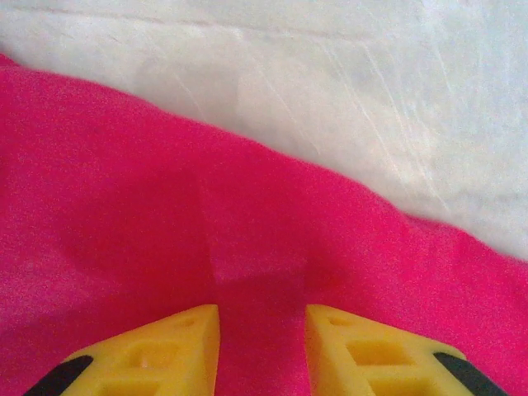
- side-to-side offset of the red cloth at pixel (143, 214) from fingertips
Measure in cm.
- Left by 3.3 cm
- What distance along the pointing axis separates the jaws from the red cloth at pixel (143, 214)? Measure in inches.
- 0.5 in
